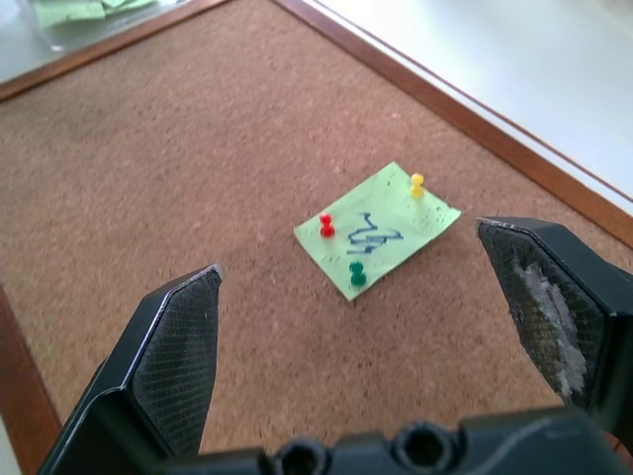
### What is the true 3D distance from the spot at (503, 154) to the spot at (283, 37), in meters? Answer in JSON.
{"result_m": 0.19}

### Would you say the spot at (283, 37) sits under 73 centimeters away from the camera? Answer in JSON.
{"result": true}

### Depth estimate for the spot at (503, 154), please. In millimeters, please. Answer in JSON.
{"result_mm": 245}

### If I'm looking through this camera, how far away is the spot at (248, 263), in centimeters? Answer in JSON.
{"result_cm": 21}

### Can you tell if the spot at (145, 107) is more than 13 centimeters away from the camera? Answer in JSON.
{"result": true}

